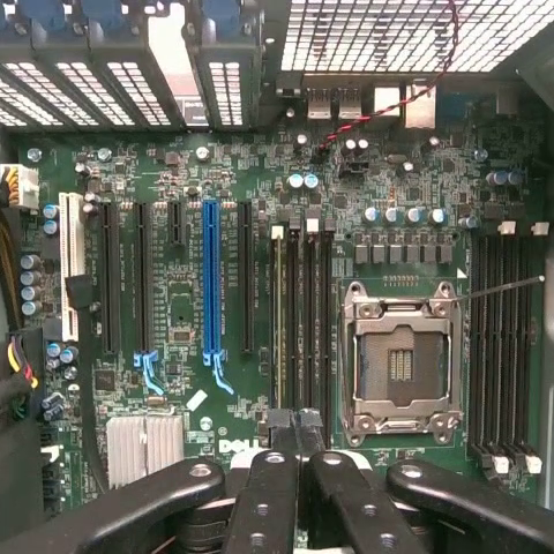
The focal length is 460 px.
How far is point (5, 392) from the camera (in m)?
0.217
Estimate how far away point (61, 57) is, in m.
0.172
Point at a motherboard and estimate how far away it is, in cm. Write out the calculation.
Location: (271, 270)
Edges: (25, 312), (541, 298)
Size in the image = √((541 − 25)² + (312 − 298)²) = 516 px
Actual size ≈ 31.8 cm
Distance = focal length × actual size ÷ size in the image = 460 × 31.8 ÷ 516 = 28.3 cm
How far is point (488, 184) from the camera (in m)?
0.282
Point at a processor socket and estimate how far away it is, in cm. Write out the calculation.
Location: (402, 343)
Edges: (401, 298), (401, 433)
Size in the image = 433 − 298 = 135 px
Actual size ≈ 8.4 cm
Distance = focal length × actual size ÷ size in the image = 460 × 8.4 ÷ 135 = 28.6 cm
